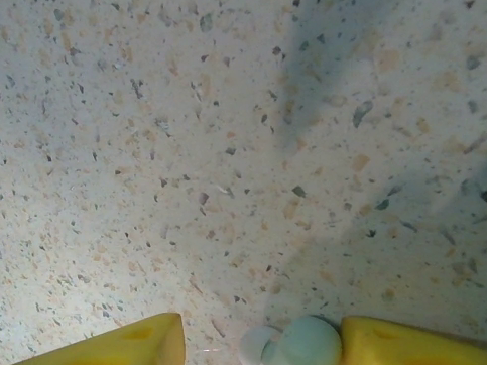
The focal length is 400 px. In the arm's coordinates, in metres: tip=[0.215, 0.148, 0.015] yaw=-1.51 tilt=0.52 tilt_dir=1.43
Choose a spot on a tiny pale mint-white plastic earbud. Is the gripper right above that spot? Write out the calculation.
Tiny pale mint-white plastic earbud: at (297, 358)
Going straight down, the gripper lands at: (276, 314)
Error right in the image ≈ 0.011 m
Error up in the image ≈ -0.001 m
Image right, in the arm's axes = (cos(yaw), sin(yaw)) = (cos(-1.51), sin(-1.51)) = (0.061, -0.998)
Image up, in the arm's axes = (-sin(yaw), cos(yaw)) = (0.998, 0.061)
Move = error right * image right + error up * image up = 0.011 * (0.061, -0.998) + (-0.001) * (0.998, 0.061) = (0.000, -0.011) m
New position = tip + move = (0.215, 0.148) + (0.000, -0.011) = (0.215, 0.137) m
Length of the move = sqrt(0.000^2 + (-0.011)^2) = 0.011 m
Lined up (within 0.02 m)? 0.011 < 0.02, so yes
